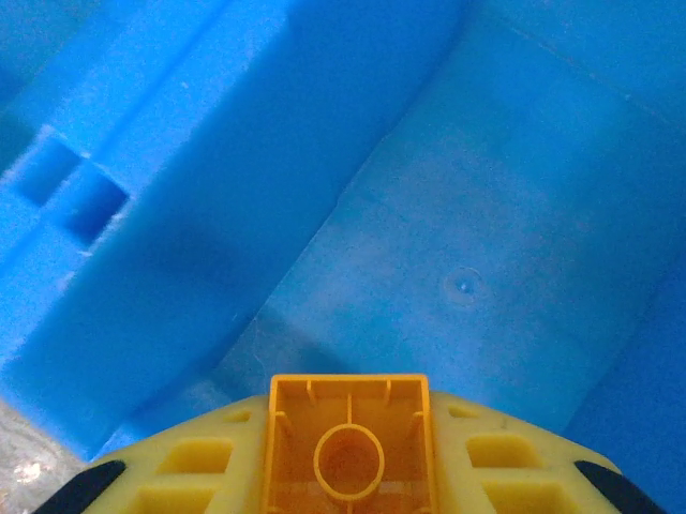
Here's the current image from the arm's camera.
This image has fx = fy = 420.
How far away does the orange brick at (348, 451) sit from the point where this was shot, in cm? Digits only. 8.4
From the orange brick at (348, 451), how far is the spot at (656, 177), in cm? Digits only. 17.3
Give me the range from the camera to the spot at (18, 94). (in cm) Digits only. 19.3
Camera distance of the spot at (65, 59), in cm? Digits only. 19.5
